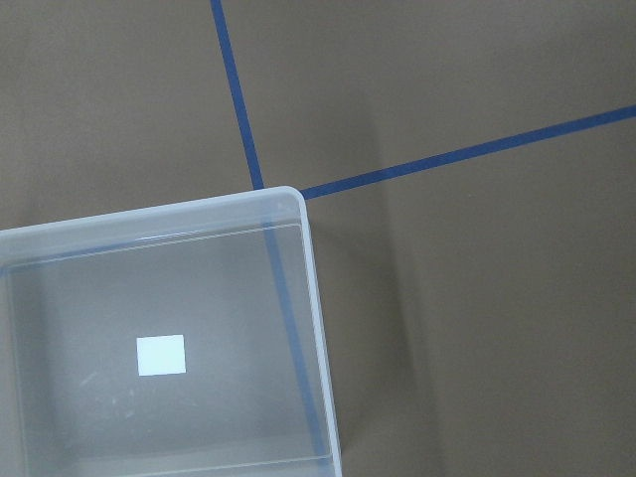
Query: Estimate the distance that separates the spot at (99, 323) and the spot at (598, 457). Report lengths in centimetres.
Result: Approximately 45.4 centimetres.
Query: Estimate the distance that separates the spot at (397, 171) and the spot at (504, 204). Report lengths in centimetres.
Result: Approximately 9.7 centimetres.
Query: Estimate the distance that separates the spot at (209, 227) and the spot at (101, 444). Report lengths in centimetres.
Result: Approximately 22.4 centimetres.
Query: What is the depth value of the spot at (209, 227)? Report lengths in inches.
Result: Approximately 16.6 inches.
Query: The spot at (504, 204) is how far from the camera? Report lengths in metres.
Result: Approximately 0.404 metres.
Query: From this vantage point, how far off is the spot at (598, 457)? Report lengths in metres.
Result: Approximately 0.386 metres.
